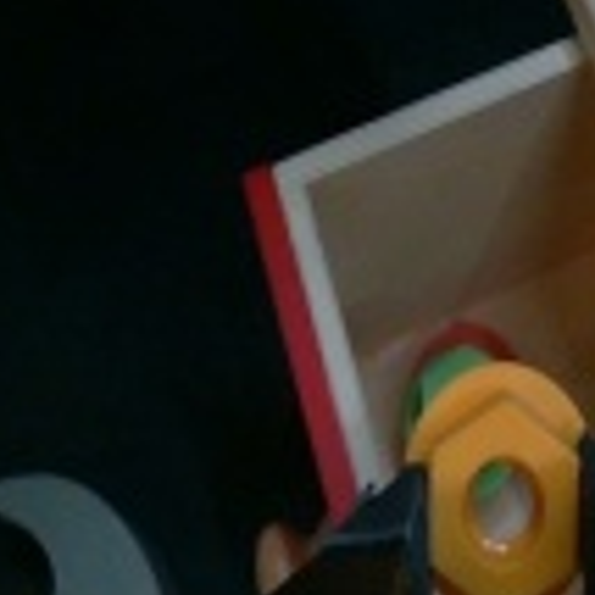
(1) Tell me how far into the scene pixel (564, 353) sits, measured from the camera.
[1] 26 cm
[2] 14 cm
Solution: [1] 26 cm
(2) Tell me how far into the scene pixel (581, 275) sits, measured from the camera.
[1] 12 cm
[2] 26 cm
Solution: [2] 26 cm
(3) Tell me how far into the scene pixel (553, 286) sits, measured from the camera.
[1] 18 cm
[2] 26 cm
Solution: [2] 26 cm
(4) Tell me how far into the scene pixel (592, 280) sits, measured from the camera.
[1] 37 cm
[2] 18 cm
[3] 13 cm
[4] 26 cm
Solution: [4] 26 cm
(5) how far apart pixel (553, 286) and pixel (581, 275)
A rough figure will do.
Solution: 1 cm
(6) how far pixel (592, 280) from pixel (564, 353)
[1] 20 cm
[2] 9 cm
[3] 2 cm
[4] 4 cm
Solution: [3] 2 cm
